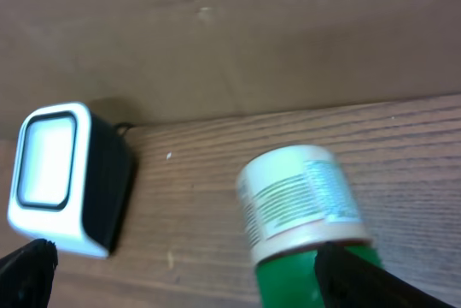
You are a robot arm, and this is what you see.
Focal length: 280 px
State the distance between the gripper fingertips and the green lid seen at (285, 275). Answer in a sentence.
The gap from the gripper tips to the green lid seen at (285, 275) is around 6.4cm.
